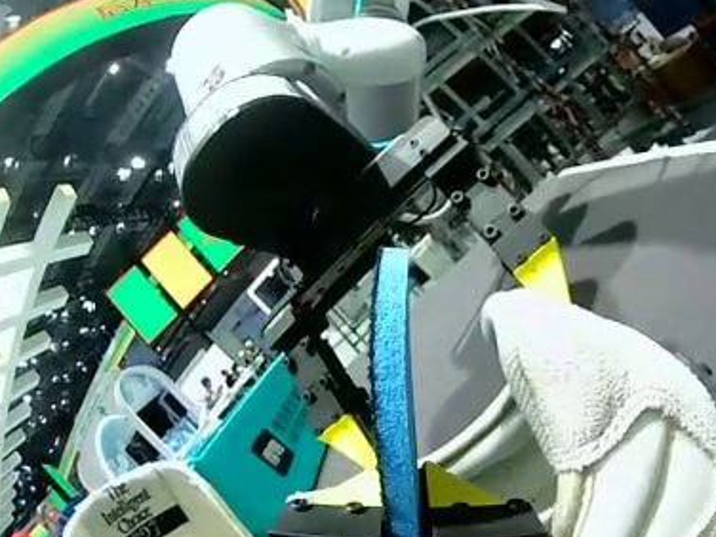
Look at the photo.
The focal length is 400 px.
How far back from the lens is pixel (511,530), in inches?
3 inches
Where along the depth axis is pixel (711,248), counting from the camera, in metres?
0.20 metres
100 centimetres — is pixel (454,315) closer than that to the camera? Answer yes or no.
yes
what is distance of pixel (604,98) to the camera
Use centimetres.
215 centimetres
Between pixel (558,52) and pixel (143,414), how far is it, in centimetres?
565 centimetres
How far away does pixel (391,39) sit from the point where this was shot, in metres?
0.29 metres
